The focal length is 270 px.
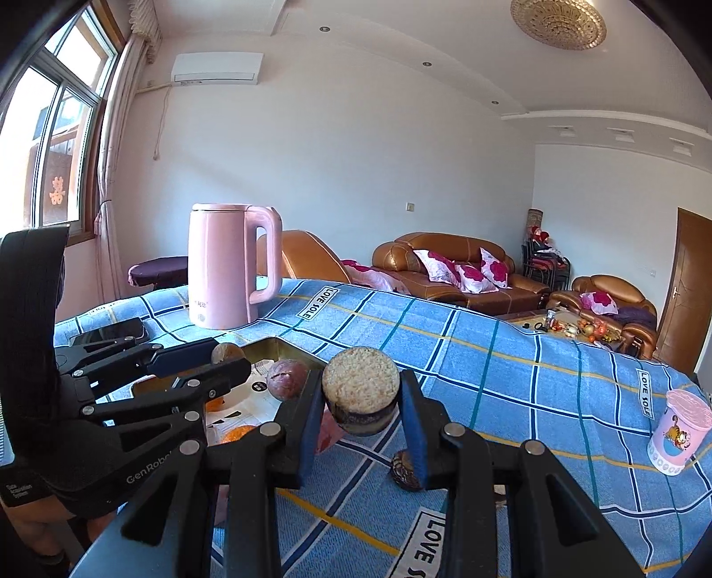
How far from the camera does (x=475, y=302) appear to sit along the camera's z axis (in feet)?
7.22

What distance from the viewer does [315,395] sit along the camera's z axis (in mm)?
98

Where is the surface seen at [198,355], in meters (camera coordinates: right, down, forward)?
(-0.112, 0.035, 0.165)

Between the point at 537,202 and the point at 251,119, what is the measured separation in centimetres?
424.2

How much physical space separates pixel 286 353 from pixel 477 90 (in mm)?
3756

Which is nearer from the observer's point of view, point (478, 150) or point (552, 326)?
point (552, 326)

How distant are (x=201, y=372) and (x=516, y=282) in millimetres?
3440

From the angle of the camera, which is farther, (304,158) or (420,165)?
(420,165)

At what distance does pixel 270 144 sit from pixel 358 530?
8.221 feet

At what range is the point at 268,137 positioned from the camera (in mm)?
1927

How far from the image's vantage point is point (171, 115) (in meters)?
1.45

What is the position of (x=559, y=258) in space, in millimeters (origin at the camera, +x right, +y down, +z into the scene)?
(2797, -673, 3028)

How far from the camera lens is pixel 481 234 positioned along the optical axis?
3.29m

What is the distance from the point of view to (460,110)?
2.61 metres

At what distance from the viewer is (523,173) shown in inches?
133.34

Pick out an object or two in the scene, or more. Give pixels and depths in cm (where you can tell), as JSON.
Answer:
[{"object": "purple passion fruit", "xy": [286, 375], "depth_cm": 26.0}, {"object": "pink cup", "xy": [678, 439]}]

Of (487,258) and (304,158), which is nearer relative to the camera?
(304,158)

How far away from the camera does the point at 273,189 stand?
2109mm
